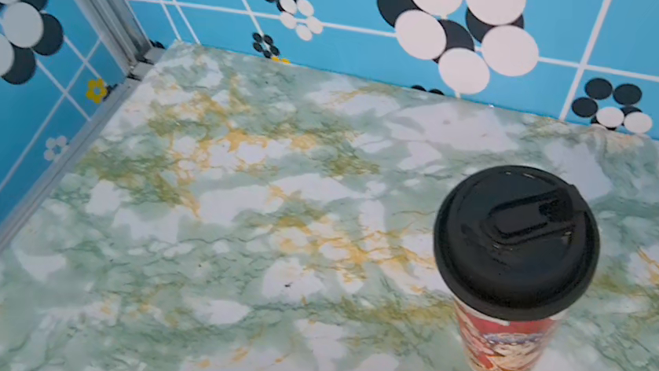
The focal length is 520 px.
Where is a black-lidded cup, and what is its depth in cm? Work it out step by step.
Position in the image: (515, 224)
Edge pixels: (451, 292), (599, 243)
Span in pixels = √((599 − 451)² + (292 − 243)²) = 156 px
Physical span ≈ 8.2 cm
Distance from the camera = focal length × physical span / span in pixels = 520 × 8.2 / 156 = 27.3 cm
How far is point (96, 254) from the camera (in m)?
0.534
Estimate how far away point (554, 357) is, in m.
0.420
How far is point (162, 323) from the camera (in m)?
0.483
